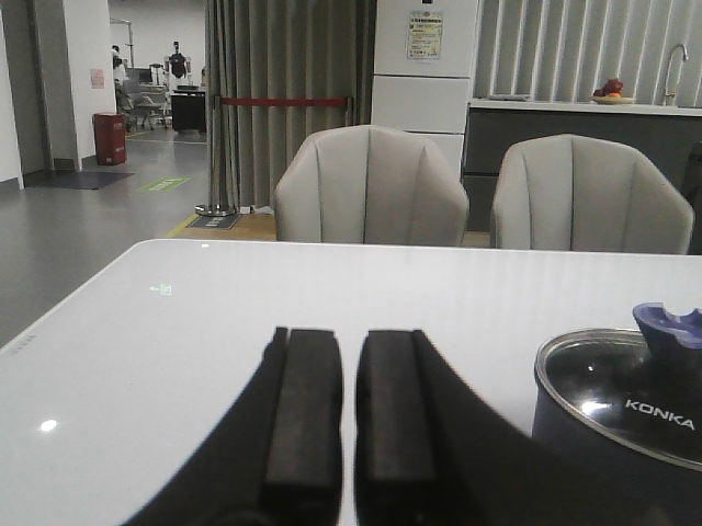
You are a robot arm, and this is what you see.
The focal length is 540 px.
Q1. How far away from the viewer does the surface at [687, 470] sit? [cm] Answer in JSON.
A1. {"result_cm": 28.2}

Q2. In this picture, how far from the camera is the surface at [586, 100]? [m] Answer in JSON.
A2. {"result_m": 3.155}

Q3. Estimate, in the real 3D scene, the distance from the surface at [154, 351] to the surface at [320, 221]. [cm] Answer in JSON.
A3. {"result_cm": 77.0}

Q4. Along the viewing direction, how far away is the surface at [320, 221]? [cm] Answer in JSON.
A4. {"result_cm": 129.5}

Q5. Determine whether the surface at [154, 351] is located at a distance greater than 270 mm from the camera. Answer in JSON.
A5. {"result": true}

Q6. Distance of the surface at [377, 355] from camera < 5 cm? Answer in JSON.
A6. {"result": false}

